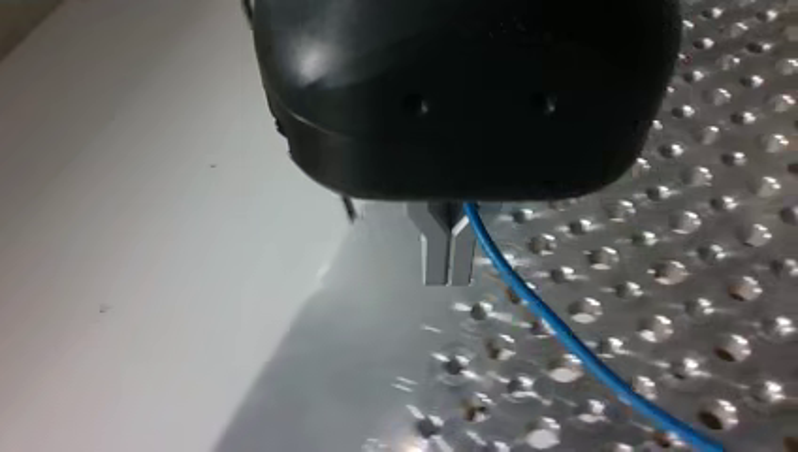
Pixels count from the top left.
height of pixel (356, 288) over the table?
It's 0.0 in up.
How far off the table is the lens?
It's 6.4 in up.
